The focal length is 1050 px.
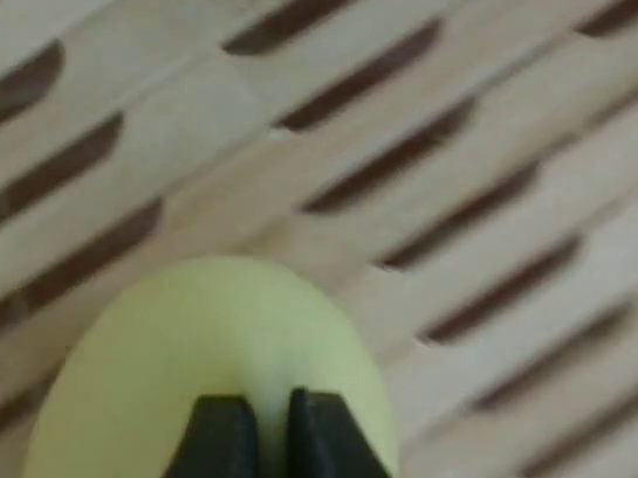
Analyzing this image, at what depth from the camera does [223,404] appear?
0.11m

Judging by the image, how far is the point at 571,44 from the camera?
0.16m

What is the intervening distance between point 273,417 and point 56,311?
51 mm

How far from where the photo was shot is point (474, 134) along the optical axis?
0.529 ft

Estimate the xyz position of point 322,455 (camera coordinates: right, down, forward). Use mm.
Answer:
(0, 20, 100)

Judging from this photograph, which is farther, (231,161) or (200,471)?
(231,161)

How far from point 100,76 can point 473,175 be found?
0.189 feet

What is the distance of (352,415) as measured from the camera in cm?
11.2

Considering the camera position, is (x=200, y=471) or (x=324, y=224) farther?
(x=324, y=224)

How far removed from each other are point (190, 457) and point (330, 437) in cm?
1.4

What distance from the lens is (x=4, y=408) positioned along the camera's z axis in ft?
0.49

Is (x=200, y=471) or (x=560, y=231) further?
(x=560, y=231)

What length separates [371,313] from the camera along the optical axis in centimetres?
15.9

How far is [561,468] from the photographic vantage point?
0.17 metres

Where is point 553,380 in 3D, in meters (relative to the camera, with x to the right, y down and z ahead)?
(0.035, 0.021, 0.165)

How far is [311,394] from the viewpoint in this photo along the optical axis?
11.7 centimetres

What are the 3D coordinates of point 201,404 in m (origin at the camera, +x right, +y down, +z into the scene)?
(-0.012, 0.018, 0.112)

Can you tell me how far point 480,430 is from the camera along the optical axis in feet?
0.53
